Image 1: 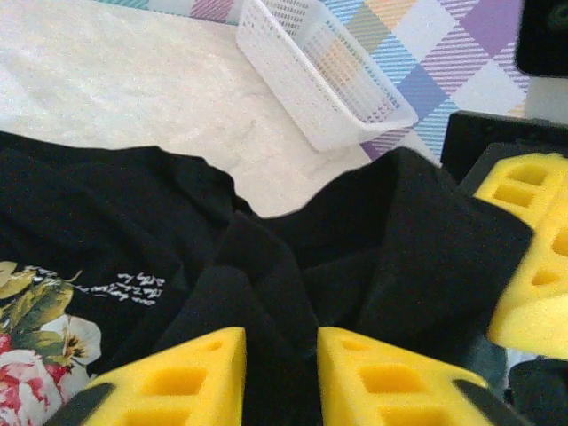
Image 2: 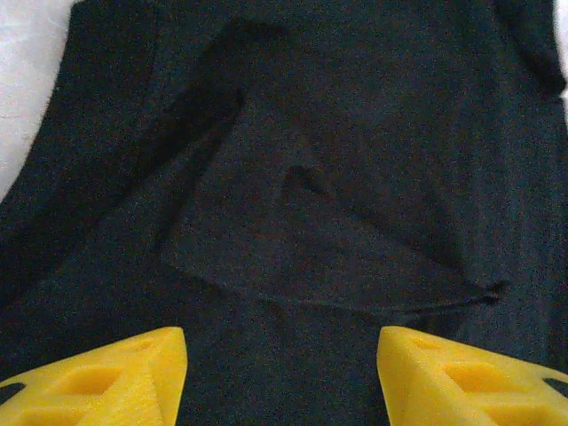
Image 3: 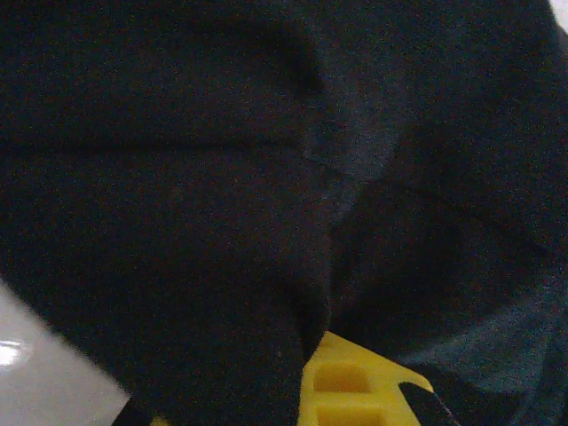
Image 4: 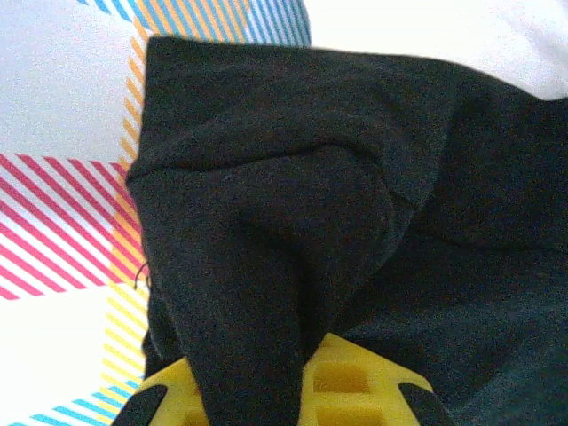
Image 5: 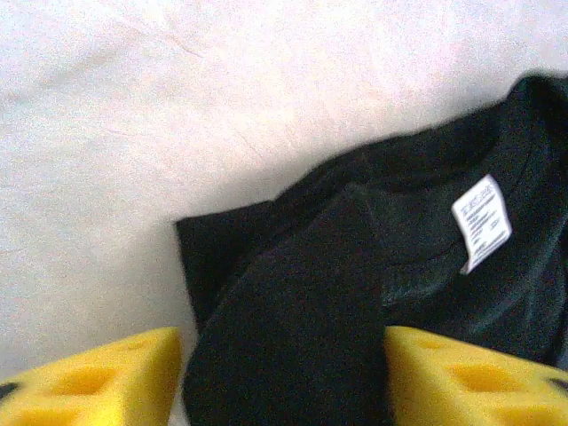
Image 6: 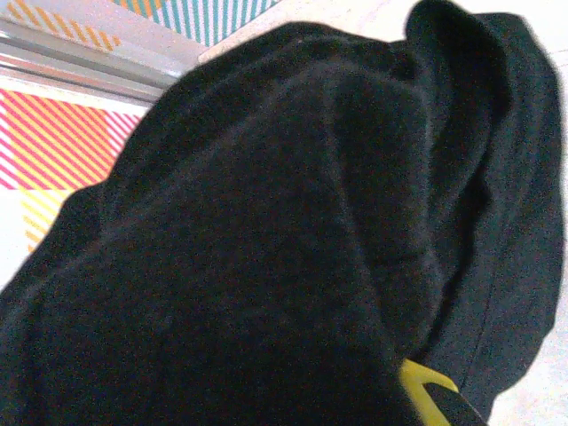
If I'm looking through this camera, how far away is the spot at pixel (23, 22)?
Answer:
Approximately 0.274 metres.
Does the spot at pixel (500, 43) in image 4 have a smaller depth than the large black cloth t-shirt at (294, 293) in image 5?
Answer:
No.
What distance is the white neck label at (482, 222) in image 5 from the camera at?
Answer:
Approximately 0.123 metres.
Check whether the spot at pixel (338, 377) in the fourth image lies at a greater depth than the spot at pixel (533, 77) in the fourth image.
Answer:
No.
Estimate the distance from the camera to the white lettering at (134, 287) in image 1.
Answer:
Approximately 0.271 metres.
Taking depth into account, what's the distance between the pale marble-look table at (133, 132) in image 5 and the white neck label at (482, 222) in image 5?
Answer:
Approximately 0.118 metres.
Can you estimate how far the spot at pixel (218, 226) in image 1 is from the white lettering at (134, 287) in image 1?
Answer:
Approximately 0.103 metres.
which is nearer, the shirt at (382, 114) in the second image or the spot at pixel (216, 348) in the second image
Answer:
The spot at pixel (216, 348) in the second image.
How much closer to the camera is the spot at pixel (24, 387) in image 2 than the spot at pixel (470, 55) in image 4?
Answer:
0.129 metres.
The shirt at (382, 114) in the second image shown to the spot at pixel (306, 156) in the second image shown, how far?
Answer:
Approximately 0.055 metres.
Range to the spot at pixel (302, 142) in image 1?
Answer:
Approximately 0.593 metres.
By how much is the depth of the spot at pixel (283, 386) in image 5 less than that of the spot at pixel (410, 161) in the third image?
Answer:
0.042 metres.
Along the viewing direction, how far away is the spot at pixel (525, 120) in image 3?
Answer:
Approximately 0.128 metres.
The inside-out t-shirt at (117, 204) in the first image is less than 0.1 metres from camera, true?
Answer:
No.
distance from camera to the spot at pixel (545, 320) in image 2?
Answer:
Approximately 0.318 metres.
